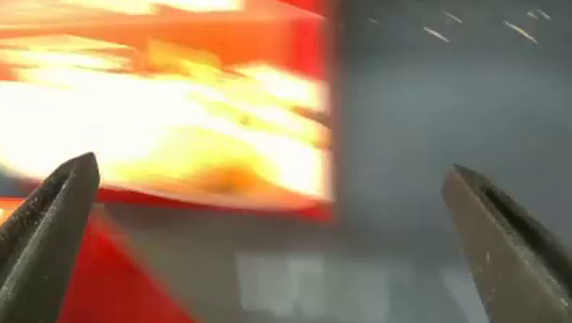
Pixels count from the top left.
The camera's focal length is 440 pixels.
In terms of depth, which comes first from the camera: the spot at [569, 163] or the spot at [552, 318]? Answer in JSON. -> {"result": "spot at [552, 318]"}
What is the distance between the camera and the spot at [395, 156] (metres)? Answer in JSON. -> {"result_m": 0.24}
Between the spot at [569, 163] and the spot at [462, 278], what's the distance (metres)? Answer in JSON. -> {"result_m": 0.08}
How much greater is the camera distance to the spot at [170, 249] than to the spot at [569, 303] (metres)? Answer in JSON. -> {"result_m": 0.15}
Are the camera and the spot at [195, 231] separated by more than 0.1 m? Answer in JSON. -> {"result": true}
